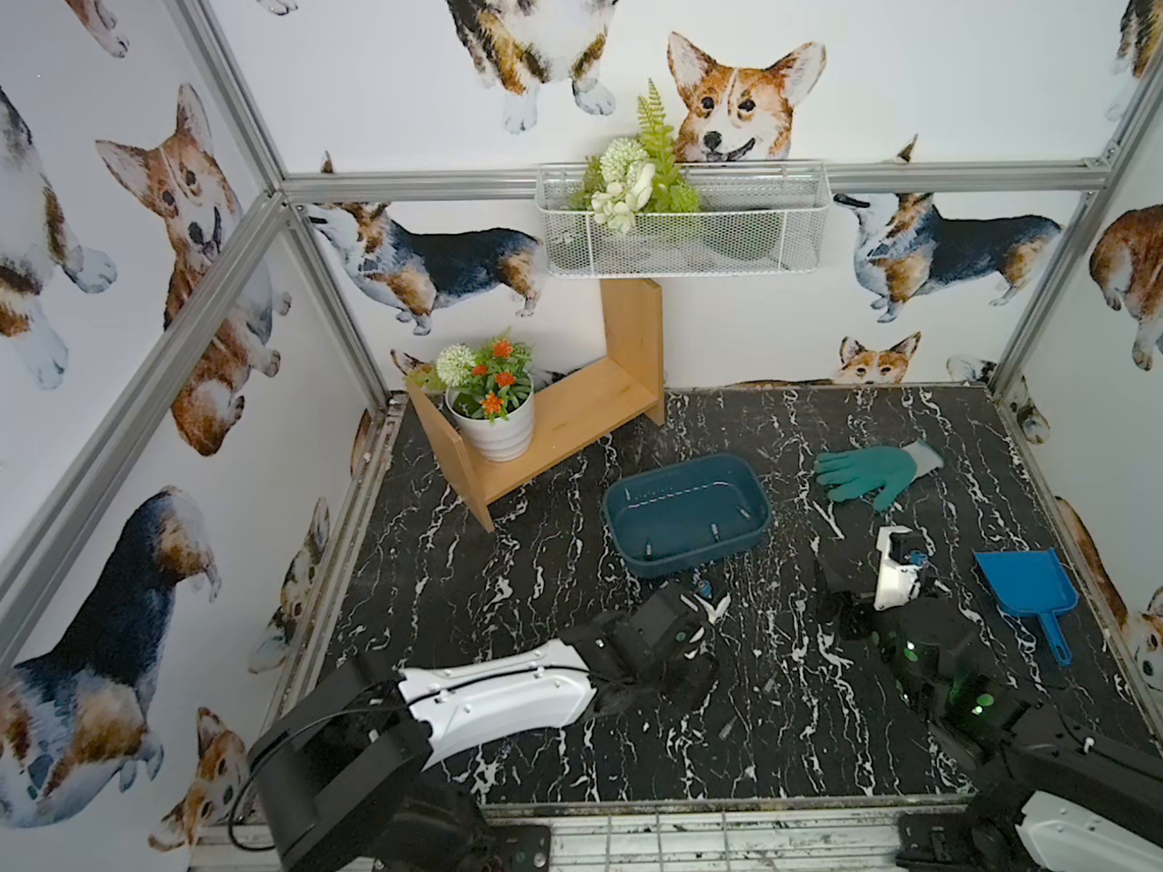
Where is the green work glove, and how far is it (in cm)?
(889, 471), 110.4 cm
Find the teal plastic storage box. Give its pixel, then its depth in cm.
(661, 517), 107.6 cm
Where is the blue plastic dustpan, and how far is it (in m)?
(1035, 581), 0.974 m
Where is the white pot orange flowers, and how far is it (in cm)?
(489, 396), 94.3 cm
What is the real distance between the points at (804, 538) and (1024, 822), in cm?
47.6
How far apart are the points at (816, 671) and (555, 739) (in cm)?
36.0
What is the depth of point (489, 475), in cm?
102.9
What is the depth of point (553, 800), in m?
0.797
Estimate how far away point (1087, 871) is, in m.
0.590
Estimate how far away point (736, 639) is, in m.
0.927
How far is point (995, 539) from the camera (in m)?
1.036
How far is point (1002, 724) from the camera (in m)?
0.607
